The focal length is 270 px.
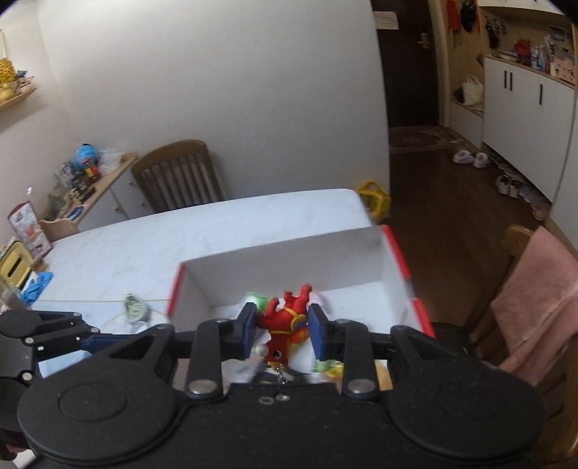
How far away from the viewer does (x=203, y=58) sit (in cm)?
93.1

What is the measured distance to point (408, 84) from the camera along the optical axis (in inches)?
86.61

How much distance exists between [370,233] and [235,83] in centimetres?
104.4

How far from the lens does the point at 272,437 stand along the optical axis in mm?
42

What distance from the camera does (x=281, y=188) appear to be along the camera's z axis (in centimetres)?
138.4

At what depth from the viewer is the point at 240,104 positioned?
3.573 feet

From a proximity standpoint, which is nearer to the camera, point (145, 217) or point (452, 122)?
point (145, 217)

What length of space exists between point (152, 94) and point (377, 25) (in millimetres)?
2212

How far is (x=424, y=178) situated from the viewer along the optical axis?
6.064 feet

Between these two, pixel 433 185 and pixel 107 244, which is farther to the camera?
pixel 433 185

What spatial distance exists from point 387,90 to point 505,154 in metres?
1.344

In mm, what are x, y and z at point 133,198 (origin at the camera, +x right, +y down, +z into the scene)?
(-767, -245, 1203)

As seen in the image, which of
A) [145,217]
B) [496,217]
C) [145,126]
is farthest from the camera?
[496,217]

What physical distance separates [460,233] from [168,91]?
5.773 ft

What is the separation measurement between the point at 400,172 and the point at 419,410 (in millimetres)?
2225

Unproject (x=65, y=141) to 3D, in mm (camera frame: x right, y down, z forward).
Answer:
(-1194, -578, 1024)

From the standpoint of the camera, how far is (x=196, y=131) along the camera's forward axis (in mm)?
1169

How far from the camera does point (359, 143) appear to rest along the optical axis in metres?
1.208

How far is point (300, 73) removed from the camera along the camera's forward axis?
99.0 centimetres

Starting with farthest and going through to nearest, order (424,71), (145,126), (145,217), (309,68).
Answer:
(424,71) → (145,126) → (309,68) → (145,217)

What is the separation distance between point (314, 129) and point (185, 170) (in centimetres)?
66.3

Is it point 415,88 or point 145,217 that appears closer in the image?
point 145,217

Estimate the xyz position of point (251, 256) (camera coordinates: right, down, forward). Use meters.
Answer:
(-0.042, 0.013, 0.350)
